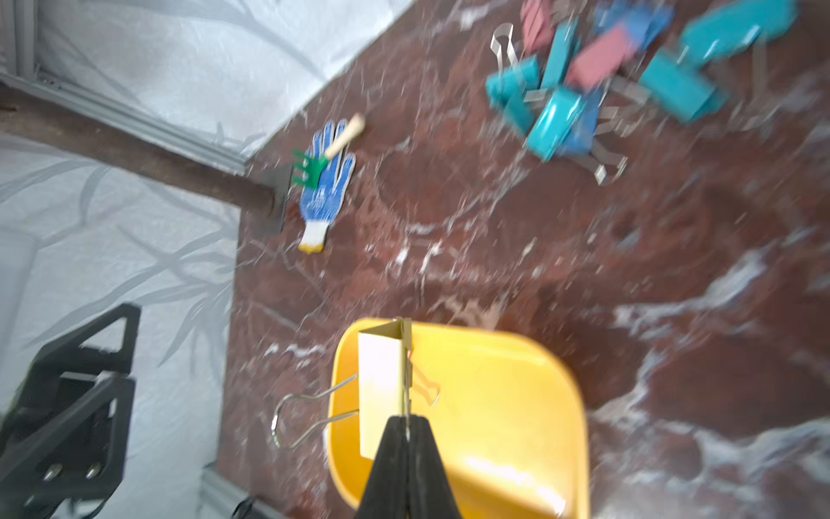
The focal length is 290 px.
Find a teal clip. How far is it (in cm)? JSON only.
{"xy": [563, 110], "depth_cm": 24.5}
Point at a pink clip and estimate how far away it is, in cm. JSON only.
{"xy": [601, 58], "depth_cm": 24.1}
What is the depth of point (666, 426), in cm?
19.9
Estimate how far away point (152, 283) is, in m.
0.660
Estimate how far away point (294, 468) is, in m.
0.454
